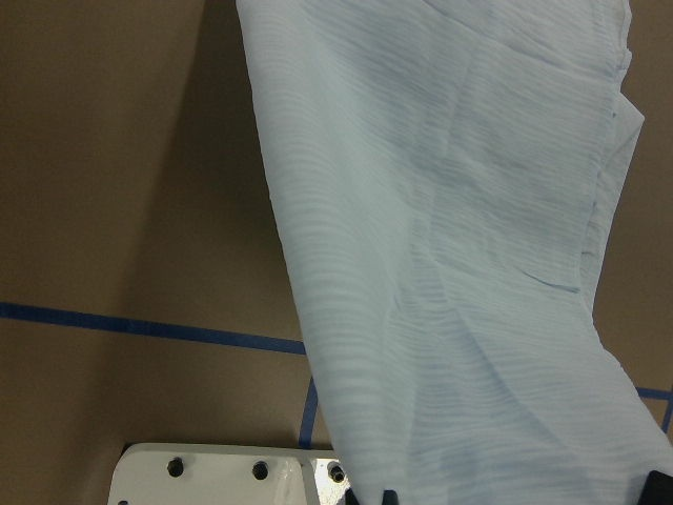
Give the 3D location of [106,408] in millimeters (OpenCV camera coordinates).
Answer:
(-149, 99, 316)

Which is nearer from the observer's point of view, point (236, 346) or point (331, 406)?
point (331, 406)

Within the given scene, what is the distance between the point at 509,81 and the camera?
1.167 ft

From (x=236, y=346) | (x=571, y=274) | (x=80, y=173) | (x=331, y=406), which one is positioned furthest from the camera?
(x=571, y=274)

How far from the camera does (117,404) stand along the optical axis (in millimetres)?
317

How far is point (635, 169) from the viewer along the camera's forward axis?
39.6cm

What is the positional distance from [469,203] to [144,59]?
237 mm

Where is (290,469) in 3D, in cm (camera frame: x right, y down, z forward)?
(-3.2, 14.7, 33.5)

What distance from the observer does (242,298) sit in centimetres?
33.2

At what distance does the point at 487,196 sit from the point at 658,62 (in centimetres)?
19.1

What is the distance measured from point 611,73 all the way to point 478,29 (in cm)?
12.0

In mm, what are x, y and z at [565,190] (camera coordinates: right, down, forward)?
(176, -50, 377)

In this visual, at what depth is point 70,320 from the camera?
1.004 feet

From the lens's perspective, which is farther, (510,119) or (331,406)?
(510,119)

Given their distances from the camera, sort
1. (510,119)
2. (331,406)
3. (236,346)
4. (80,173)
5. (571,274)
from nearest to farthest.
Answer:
(331,406), (80,173), (236,346), (510,119), (571,274)

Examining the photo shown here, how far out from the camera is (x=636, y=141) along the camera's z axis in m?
0.393

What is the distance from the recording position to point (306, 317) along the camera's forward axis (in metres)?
0.177

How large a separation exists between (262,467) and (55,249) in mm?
195

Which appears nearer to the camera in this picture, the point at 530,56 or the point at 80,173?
the point at 80,173

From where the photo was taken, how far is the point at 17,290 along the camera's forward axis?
29.7cm

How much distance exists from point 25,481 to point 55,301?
11.7 cm

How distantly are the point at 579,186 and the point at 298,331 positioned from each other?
24.4cm

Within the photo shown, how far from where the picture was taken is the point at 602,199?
38.8 centimetres
